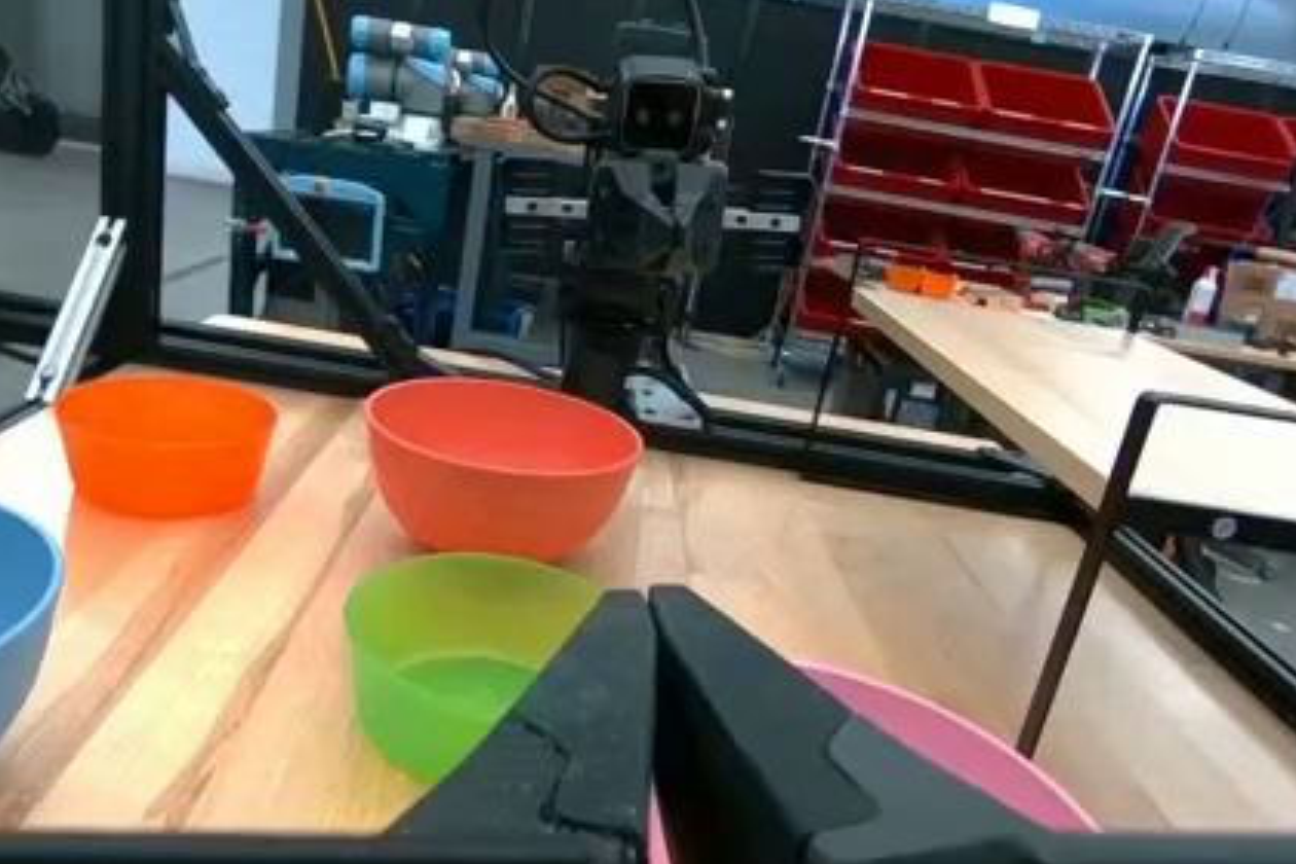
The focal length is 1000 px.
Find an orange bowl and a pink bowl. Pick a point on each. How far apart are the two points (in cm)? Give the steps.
Orange bowl: at (470, 479), depth ~ 45.9 cm
Pink bowl: at (1041, 794), depth ~ 27.4 cm
Offset in the image plane ~ 18.9 cm
Depth offset = 45.9 - 27.4 = 18.5 cm
Total distance = sqrt(offset in the image plane**2 + depth offset**2) = sqrt(18.9**2 + 18.5**2) = 26.4 cm
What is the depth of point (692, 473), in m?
0.701
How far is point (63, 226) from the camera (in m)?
3.840
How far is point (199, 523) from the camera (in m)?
0.517
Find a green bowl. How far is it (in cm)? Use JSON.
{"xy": [458, 618], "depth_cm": 42.8}
